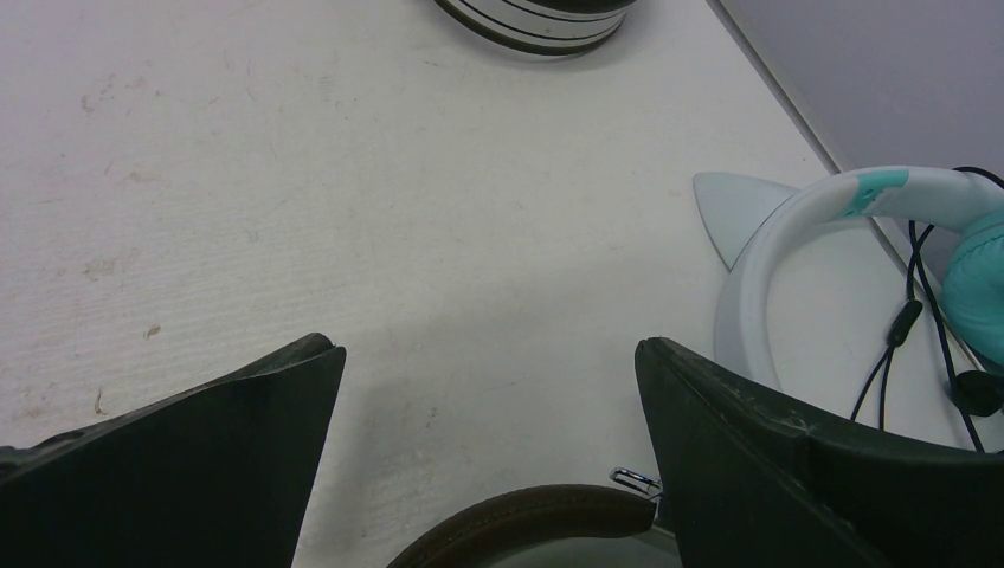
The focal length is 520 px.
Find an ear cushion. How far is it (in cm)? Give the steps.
Location: (973, 281)
Opposite edges: (972, 224), (972, 347)
Size in the image = 347 − 224 = 123 px
Actual size ≈ 5.0 cm
Distance from the camera = focal length × actual size / size in the image = 520 × 5.0 / 123 = 21.1 cm
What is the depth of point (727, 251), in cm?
21.9
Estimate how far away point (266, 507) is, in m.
0.10
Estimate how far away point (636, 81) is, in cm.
27.3
